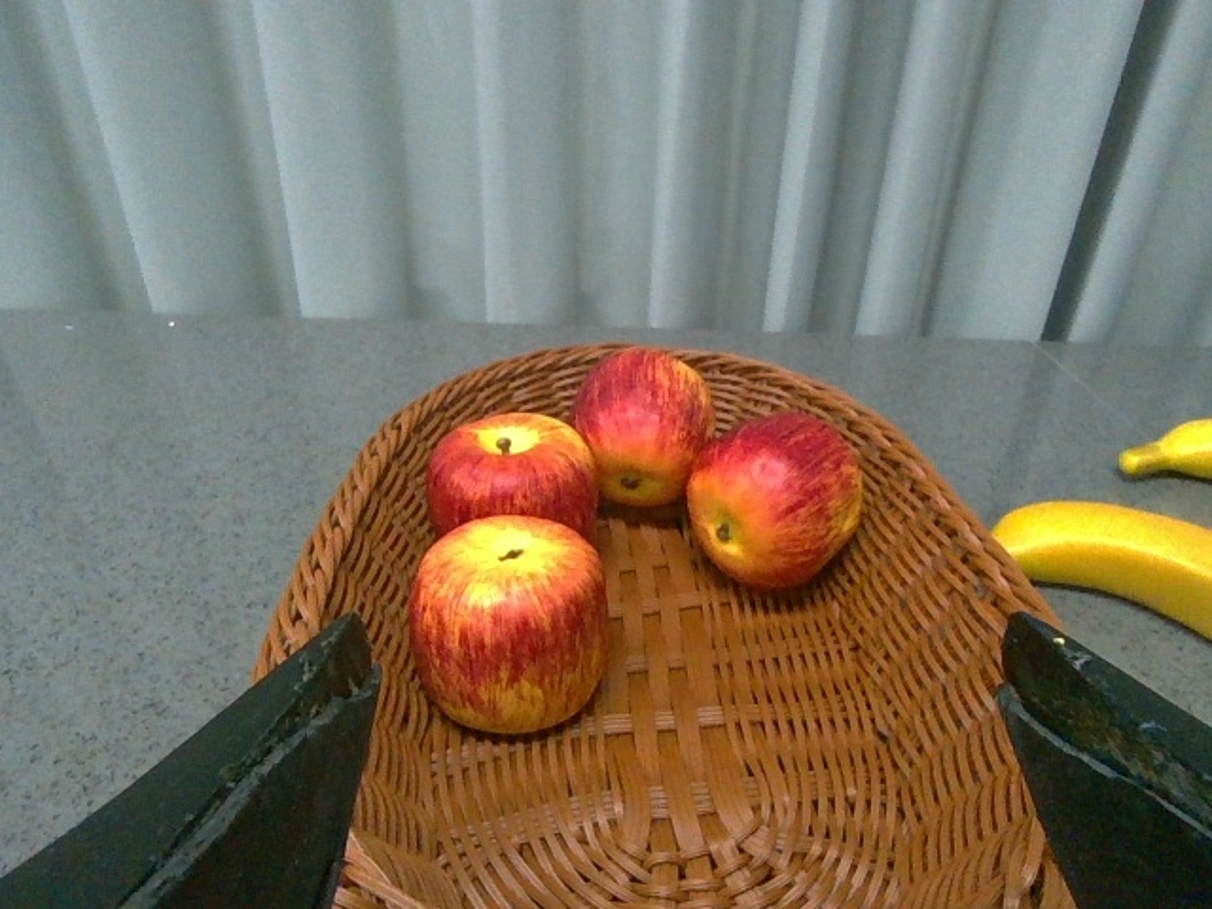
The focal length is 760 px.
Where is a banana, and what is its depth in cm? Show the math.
Location: (1142, 557)
Edge pixels: (1100, 590), (1127, 507)
Size in the image = sqrt((1127 - 1100)^2 + (590 - 507)^2) = 87 px
Physical size: about 4.1 cm
Depth = focal length * physical size / size in the image = 760 * 4.1 / 87 = 35.8 cm
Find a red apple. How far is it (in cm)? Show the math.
Location: (641, 408)
Edge pixels: (604, 497), (672, 356)
Size in the image = sqrt((672 - 604)^2 + (497 - 356)^2) = 157 px
Physical size: about 7.5 cm
Depth = focal length * physical size / size in the image = 760 * 7.5 / 157 = 36.3 cm
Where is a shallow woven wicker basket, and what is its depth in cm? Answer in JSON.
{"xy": [802, 747], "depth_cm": 25.6}
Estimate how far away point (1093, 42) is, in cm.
53.4
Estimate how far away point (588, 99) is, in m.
0.600
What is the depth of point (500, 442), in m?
0.310
